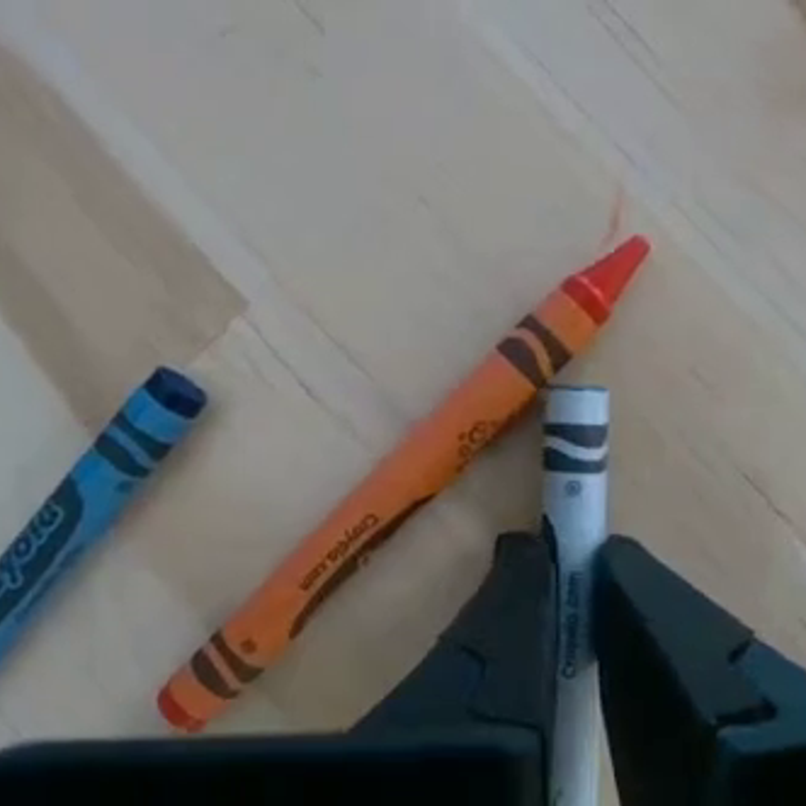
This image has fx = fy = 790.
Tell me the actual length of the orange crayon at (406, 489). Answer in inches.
About 3.7 inches.
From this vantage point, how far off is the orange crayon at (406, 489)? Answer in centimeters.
About 10.7 centimeters.
